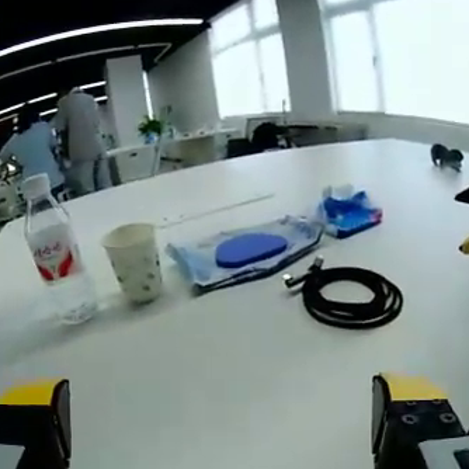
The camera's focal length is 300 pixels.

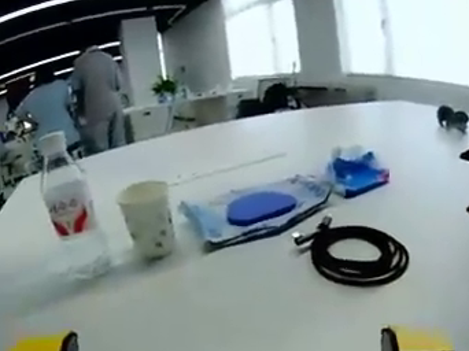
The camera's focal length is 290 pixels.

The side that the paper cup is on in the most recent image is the left.
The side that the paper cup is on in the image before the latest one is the left.
